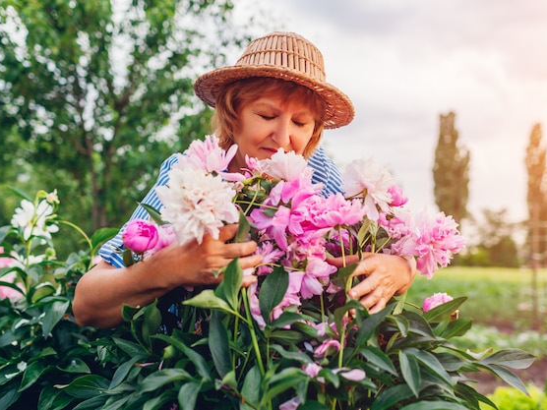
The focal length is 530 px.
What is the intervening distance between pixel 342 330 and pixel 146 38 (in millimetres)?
4336

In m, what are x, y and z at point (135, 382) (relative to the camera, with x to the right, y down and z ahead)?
(-0.26, 0.34, 1.01)

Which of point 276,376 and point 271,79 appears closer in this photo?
point 276,376

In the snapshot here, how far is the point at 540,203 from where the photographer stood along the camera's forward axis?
3156cm

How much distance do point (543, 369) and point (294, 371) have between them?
198 inches

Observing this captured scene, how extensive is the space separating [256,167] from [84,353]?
0.77m

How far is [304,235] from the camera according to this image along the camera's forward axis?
98 centimetres

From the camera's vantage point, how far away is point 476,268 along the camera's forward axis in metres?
24.6

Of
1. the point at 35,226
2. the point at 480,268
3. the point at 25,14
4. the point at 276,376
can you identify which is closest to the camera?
the point at 276,376

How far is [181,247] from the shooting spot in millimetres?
956

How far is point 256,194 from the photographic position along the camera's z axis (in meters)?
0.99

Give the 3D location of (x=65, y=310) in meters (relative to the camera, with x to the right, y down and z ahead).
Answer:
(-0.58, 0.29, 1.48)

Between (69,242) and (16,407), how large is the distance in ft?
15.8

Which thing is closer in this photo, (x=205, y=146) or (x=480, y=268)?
(x=205, y=146)

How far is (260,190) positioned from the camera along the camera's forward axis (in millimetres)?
1037

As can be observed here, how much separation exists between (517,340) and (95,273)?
592 centimetres

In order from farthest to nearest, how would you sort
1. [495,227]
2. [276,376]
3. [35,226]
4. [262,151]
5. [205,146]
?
[495,227] → [35,226] → [262,151] → [205,146] → [276,376]

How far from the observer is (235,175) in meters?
0.99

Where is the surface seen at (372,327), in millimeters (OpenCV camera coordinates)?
(169, 210, 895)

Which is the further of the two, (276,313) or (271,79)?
(271,79)

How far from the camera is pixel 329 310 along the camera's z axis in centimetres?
105

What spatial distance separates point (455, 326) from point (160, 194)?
678 mm

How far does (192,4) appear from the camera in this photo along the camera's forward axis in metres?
4.91
